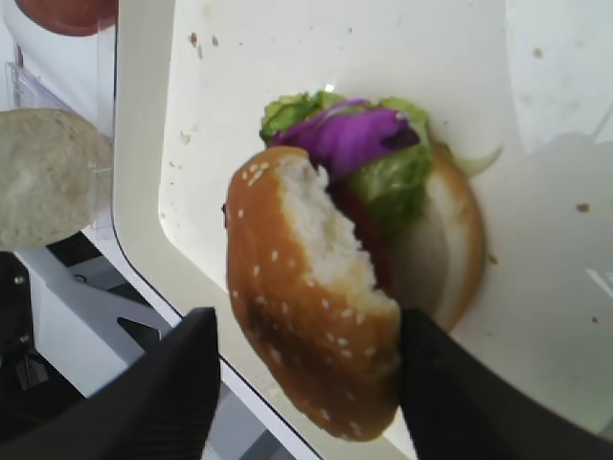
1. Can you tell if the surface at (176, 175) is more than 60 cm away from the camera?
No
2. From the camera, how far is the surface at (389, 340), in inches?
4.2 in
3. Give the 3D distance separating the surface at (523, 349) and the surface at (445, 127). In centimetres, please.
7.7 cm
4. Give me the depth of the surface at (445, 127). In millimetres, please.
151 mm
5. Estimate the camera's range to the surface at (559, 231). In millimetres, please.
138 mm
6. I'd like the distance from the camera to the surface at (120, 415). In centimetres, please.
7.3 cm
